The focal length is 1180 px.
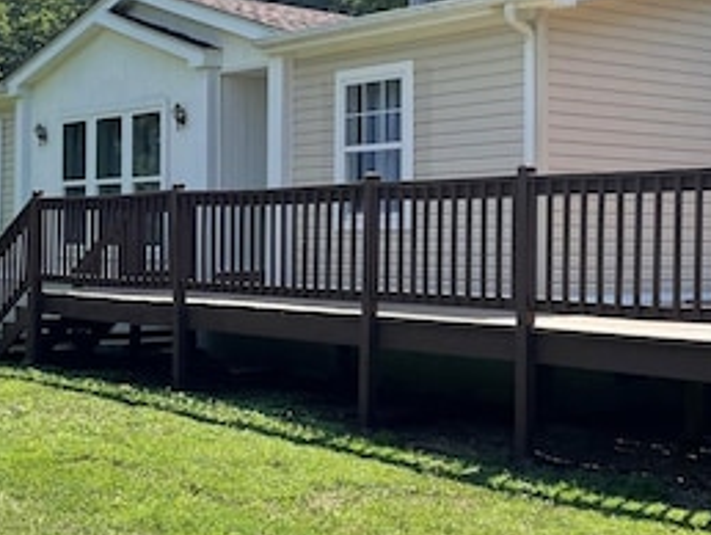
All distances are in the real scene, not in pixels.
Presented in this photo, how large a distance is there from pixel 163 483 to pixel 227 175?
21.4 feet

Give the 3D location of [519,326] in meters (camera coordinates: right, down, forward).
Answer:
(0.96, 0.34, 7.02)

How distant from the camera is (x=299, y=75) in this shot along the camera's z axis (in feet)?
37.8

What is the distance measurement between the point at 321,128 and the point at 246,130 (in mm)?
1366

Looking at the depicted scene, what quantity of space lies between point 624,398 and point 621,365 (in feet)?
8.74

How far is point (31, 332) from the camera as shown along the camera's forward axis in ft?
37.4

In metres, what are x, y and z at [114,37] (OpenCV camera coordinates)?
(-2.72, -2.60, 13.09)

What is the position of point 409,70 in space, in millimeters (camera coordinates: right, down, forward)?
(470, -1749, 10406)

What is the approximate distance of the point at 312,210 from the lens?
8.81 metres

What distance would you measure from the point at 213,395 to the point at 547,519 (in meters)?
4.44

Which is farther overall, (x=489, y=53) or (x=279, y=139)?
(x=279, y=139)

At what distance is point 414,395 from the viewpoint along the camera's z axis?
9.51 m

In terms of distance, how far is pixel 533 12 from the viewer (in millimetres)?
9245

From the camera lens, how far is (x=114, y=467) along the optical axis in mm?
6410

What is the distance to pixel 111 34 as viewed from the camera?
43.0 ft

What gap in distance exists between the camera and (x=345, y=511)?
218 inches

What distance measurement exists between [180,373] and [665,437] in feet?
12.9

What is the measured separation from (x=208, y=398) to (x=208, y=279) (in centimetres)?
99

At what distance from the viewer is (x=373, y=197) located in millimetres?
8053
